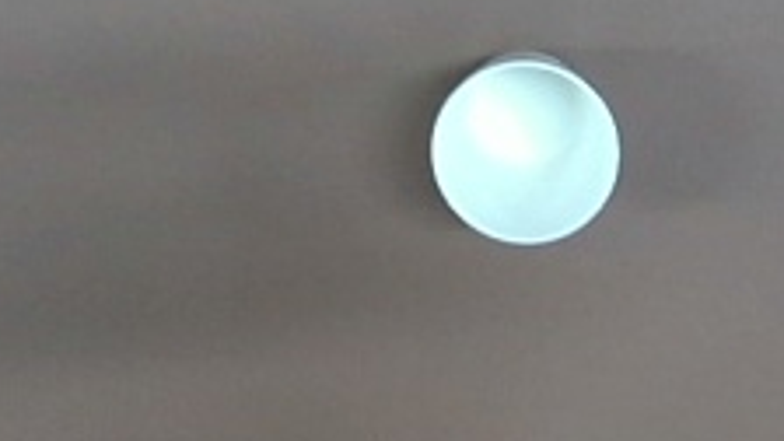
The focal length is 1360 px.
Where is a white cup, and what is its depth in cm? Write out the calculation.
Pixel: (523, 131)
Endpoints: (460, 85), (593, 219)
Span in pixels = sqrt((593 - 460)^2 + (219 - 85)^2) = 189 px
Real span: about 8.0 cm
Distance from the camera = focal length * real span / span in pixels = 1360 * 8.0 / 189 = 57.6 cm
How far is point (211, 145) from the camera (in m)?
0.644
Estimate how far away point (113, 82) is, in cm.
63.7
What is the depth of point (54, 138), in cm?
64.5
